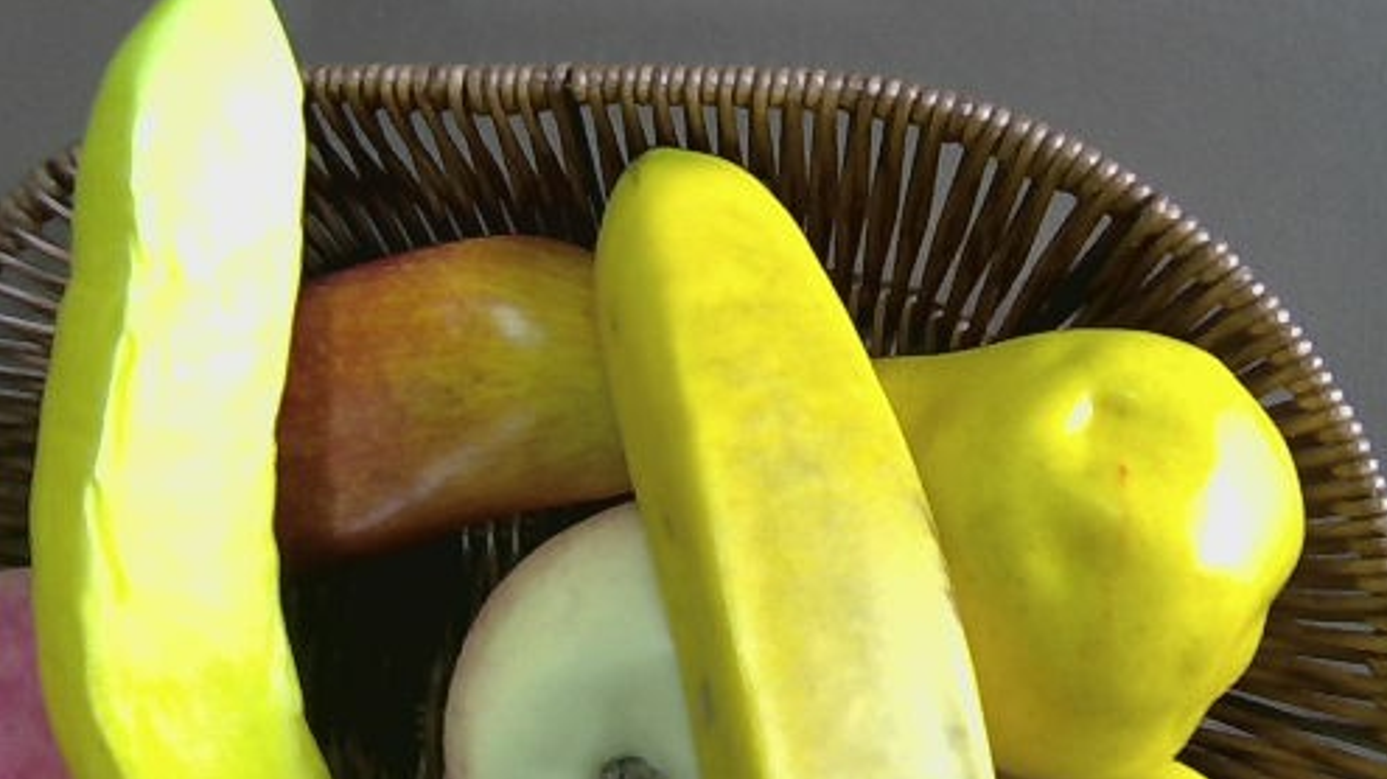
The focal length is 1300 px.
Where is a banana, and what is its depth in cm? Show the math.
Pixel: (825, 665)
Opposite edges: (674, 632), (948, 590)
Size in pixels = sqrt((948 - 674)^2 + (632 - 590)^2) = 277 px
Actual size: about 4.0 cm
Distance from the camera = focal length * actual size / size in pixels = 1300 * 4.0 / 277 = 18.8 cm
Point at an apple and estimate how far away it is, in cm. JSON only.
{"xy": [570, 755], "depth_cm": 20.7}
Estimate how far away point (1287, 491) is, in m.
0.201
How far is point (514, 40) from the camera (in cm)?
28.9
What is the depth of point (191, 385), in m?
0.203
